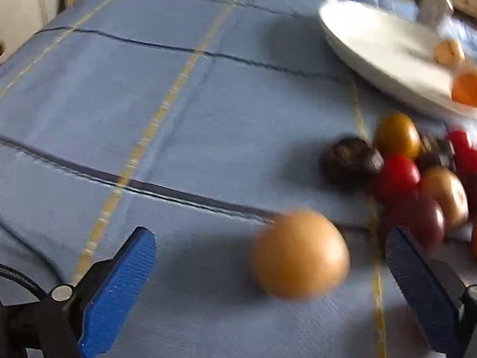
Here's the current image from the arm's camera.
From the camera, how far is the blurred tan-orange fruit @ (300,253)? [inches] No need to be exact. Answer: 5 in.
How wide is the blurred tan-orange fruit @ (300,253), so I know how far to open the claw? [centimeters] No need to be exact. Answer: 4 cm.
